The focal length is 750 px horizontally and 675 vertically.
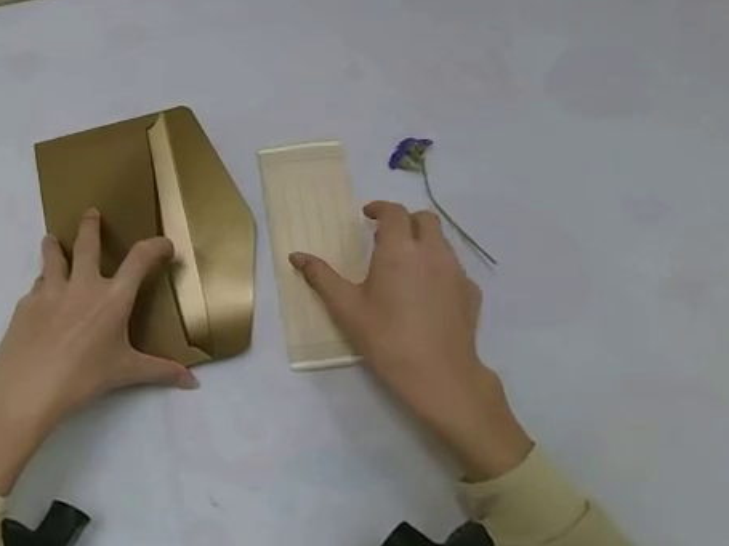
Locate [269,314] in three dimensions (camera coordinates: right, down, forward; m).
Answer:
(-0.068, 0.033, 0.540)

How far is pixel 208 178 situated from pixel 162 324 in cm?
12.8

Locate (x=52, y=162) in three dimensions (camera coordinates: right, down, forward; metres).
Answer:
(-0.244, -0.095, 0.551)

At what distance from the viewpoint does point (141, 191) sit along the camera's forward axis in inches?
21.34

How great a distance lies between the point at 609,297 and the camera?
21.67 inches

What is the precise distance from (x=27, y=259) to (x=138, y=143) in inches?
5.18

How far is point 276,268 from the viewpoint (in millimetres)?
548

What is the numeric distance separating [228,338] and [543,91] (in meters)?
0.317

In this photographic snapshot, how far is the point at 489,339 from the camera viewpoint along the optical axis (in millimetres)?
524

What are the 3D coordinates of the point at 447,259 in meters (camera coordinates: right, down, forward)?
(0.046, -0.010, 0.463)

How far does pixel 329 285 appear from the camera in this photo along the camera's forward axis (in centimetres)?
48.2

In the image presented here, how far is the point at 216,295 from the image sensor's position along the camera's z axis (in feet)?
1.765

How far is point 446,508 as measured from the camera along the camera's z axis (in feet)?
1.688

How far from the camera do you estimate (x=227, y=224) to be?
1.786ft

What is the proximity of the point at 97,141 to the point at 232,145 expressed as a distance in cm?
10.8

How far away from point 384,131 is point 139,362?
0.871ft

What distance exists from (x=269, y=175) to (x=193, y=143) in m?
0.065

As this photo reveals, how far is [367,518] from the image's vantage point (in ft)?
1.684
